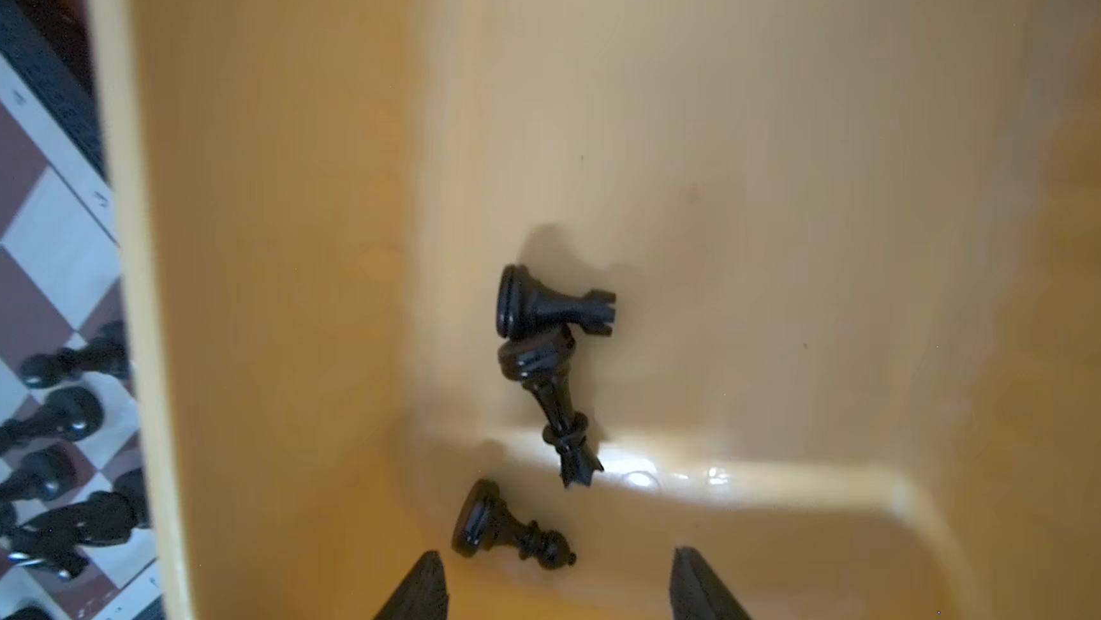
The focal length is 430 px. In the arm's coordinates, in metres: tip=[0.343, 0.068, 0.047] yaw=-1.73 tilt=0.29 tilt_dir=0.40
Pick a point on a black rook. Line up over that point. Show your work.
Black rook: at (555, 304)
Where the gripper would land: (570, 490)
Gap right in the picture ≈ -0.003 m
Gap up in the picture ≈ 0.053 m
Picture right, in the arm's axes = (cos(yaw), sin(yaw)) = (cos(-1.73), sin(-1.73)) = (-0.159, -0.987)
Picture up, in the arm's axes = (-sin(yaw), cos(yaw)) = (0.987, -0.159)
Move = gap right × picture right + gap up × picture up = -0.003 × (-0.159, -0.987) + 0.053 × (0.987, -0.159) = (0.053, -0.005) m
Target = tip + move = (0.343, 0.068) + (0.053, -0.005) = (0.396, 0.063) m
Distance to move = √(0.053² + (-0.005)²) = 0.053 m
Lined up before moving (within 0.02 m)? 0.053 ≥ 0.02, so no
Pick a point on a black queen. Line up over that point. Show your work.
Black queen: at (549, 407)
Where the gripper would land: (570, 490)
Gap right in the picture ≈ -0.005 m
Gap up in the picture ≈ 0.027 m
Picture right, in the arm's axes = (cos(yaw), sin(yaw)) = (cos(-1.73), sin(-1.73)) = (-0.159, -0.987)
Picture up, in the arm's axes = (-sin(yaw), cos(yaw)) = (0.987, -0.159)
Move = gap right × picture right + gap up × picture up = -0.005 × (-0.159, -0.987) + 0.027 × (0.987, -0.159) = (0.027, 0.001) m
Target = tip + move = (0.343, 0.068) + (0.027, 0.001) = (0.370, 0.069) m
Distance to move = √(0.027² + 0.001²) = 0.027 m
Lined up before moving (within 0.02 m)? 0.027 ≥ 0.02, so no
